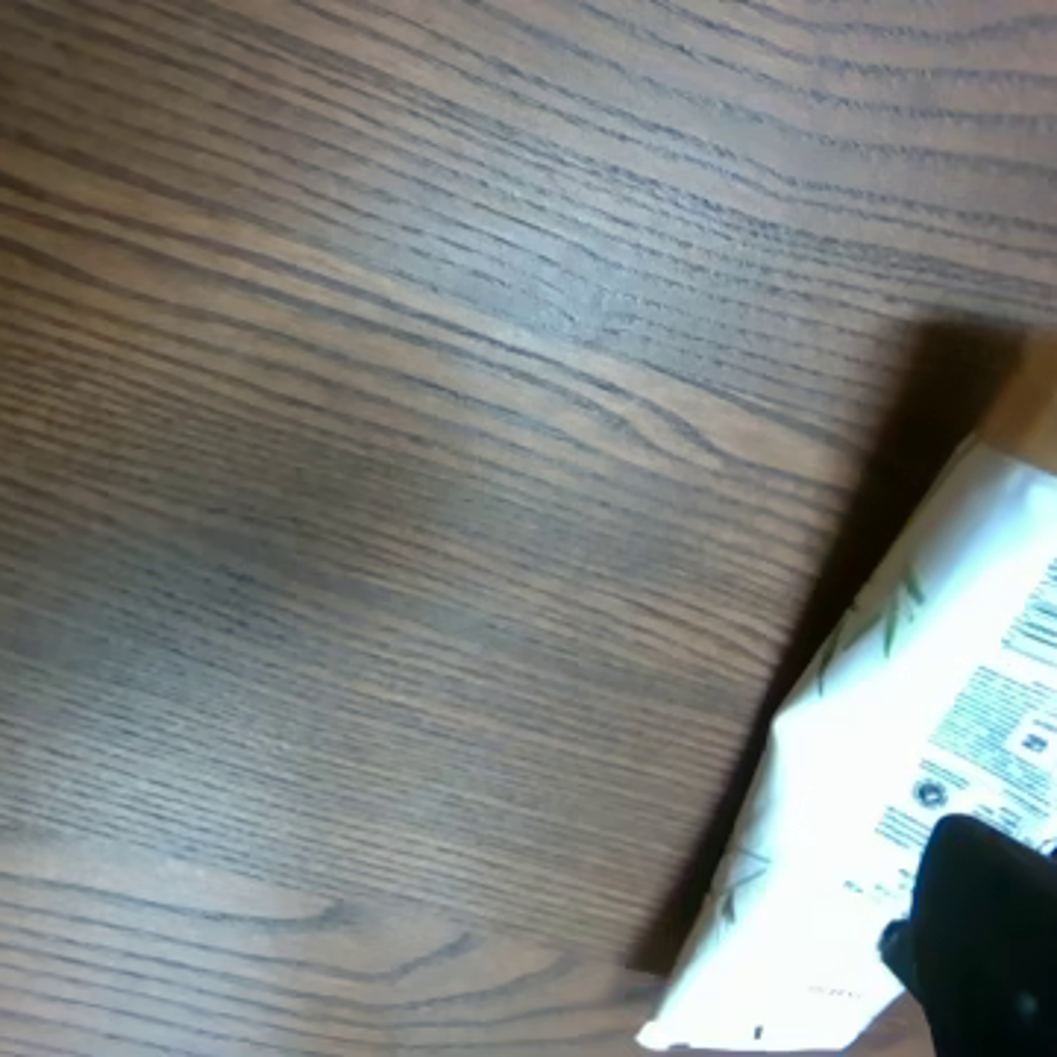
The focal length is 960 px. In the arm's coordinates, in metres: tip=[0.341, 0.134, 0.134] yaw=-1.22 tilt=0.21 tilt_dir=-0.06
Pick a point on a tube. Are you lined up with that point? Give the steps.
Tube: at (961, 703)
Where the gripper would land: (342, 514)
Offset right in the picture ≈ 0.149 m
Offset up in the picture ≈ -0.041 m
Picture right, in the arm's axes = (cos(yaw), sin(yaw)) = (cos(-1.22), sin(-1.22)) = (0.344, -0.939)
Picture up, in the arm's axes = (-sin(yaw), cos(yaw)) = (0.939, 0.344)
Move = offset right × picture right + offset up × picture up = 0.149 × (0.344, -0.939) + (-0.041) × (0.939, 0.344) = (0.013, -0.154) m
Target = tip + move = (0.341, 0.134) + (0.013, -0.154) = (0.354, -0.020) m
Length of the move = √(0.013² + (-0.154)²) = 0.155 m
Lined up (within 0.02 m)? 0.155 ≥ 0.02, so no
